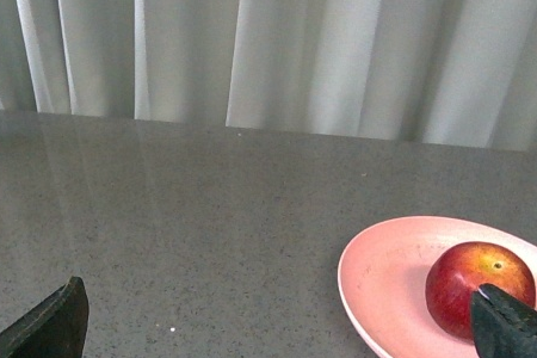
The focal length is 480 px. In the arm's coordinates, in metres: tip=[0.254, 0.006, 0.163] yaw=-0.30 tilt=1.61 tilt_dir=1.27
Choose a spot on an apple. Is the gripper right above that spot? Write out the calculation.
Apple: at (470, 278)
Spot straight below the gripper: below the picture
Error right in the picture ≈ 0.182 m
Error up in the picture ≈ 0.214 m
Picture right, in the arm's axes = (cos(yaw), sin(yaw)) = (cos(-0.30), sin(-0.30)) = (0.955, -0.296)
Picture up, in the arm's axes = (-sin(yaw), cos(yaw)) = (0.296, 0.955)
Move = error right × picture right + error up × picture up = 0.182 × (0.955, -0.296) + 0.214 × (0.296, 0.955) = (0.237, 0.150) m
New position = tip + move = (0.254, 0.006) + (0.237, 0.150) = (0.491, 0.156) m
Length of the move = √(0.237² + 0.150²) = 0.280 m
Lined up (within 0.02 m)? 0.280 ≥ 0.02, so no
